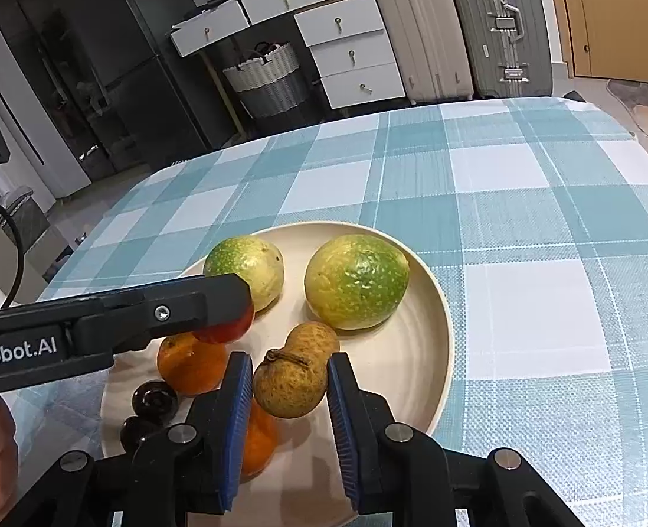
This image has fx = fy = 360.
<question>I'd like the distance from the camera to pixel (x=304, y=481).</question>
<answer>0.143 meters.</answer>
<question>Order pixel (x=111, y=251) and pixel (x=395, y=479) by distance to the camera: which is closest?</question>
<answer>Pixel (x=395, y=479).</answer>
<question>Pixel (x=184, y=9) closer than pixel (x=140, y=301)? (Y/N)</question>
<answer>N.</answer>
